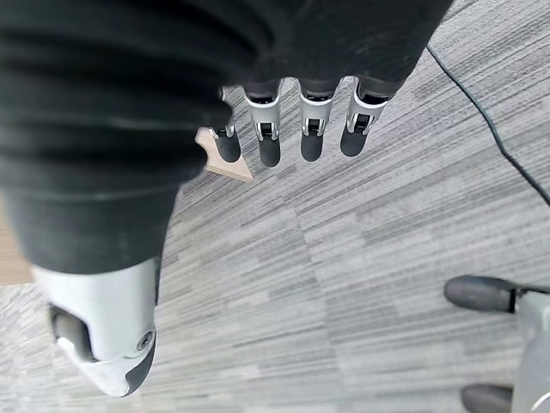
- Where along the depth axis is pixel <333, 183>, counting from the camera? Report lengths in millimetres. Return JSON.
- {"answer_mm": 605}
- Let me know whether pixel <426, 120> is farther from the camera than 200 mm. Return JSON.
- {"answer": true}
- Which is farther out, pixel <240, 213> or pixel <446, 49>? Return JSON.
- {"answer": "pixel <240, 213>"}
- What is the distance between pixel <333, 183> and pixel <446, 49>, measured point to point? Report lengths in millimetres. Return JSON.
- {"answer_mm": 310}
